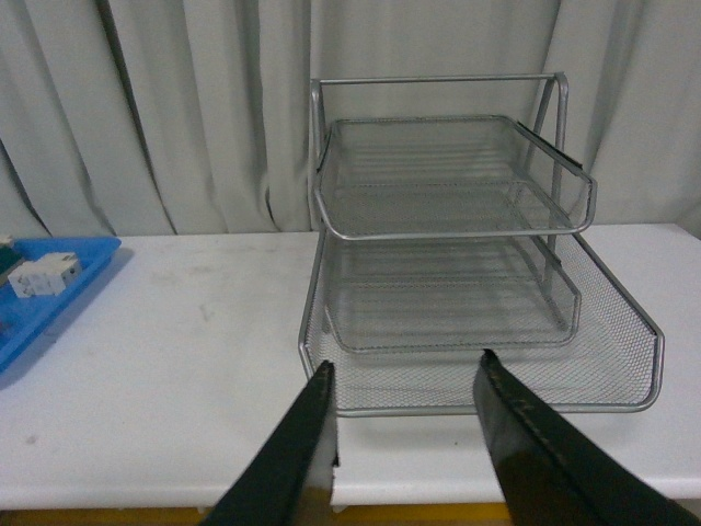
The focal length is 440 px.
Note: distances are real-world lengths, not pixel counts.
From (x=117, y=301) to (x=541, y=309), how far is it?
22.52 inches

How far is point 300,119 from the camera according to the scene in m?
0.629

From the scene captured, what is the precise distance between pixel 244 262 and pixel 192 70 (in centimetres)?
28.5

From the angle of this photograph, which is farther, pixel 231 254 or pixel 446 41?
pixel 231 254

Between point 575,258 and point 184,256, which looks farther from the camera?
point 184,256

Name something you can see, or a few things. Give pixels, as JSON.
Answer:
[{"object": "silver wire-mesh rack", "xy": [460, 252]}]

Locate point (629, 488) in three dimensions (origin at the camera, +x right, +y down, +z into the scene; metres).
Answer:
(0.039, 0.031, 0.061)

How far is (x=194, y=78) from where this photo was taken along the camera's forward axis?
0.612 metres

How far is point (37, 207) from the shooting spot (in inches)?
28.58

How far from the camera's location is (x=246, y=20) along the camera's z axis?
0.565m

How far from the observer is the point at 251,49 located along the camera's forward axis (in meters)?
0.589

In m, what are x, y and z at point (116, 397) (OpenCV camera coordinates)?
(-0.247, 0.136, 0.456)

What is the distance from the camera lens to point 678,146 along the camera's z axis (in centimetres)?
67.8

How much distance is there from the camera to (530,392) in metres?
0.083

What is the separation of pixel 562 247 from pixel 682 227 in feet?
1.562

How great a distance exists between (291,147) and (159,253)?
0.931 ft

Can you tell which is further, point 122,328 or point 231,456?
point 122,328

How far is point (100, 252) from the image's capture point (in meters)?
0.683
